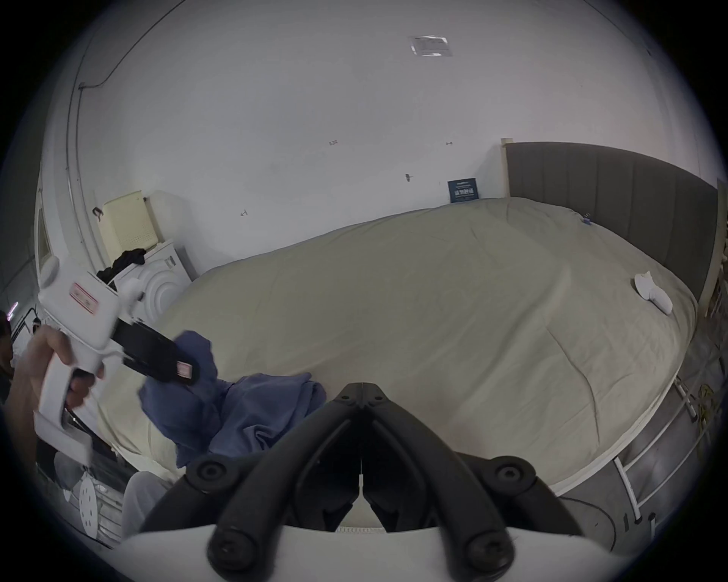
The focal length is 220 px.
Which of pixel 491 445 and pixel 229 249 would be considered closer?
pixel 491 445

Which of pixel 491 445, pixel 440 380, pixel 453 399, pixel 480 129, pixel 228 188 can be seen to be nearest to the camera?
pixel 491 445

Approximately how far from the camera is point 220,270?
113.4 cm

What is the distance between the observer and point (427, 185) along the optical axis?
1.053 metres

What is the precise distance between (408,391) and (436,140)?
1.191 m

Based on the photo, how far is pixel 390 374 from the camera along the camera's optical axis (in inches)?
11.62

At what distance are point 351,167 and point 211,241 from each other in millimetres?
1040

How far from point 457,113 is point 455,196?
492 millimetres

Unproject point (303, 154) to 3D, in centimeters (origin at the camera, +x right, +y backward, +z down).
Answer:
(-32.4, -96.7, -72.8)

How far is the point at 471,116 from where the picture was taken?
0.826 meters

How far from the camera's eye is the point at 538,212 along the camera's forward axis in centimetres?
62.1

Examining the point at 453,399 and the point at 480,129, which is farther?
the point at 480,129

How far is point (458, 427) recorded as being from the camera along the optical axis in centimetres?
20.4

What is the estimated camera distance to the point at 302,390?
26.9 cm

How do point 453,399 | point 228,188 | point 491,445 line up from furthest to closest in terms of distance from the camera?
point 228,188 > point 453,399 > point 491,445

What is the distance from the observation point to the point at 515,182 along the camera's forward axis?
33.30 inches

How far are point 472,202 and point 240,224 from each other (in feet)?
4.427

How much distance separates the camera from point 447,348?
30.6 cm

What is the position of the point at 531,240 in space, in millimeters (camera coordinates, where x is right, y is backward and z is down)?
(474, -483, -145)

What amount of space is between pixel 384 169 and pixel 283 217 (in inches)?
24.66

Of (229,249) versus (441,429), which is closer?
(441,429)

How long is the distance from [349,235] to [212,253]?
3.431 feet

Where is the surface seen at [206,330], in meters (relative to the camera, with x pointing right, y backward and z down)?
(-0.485, -0.542, 0.120)
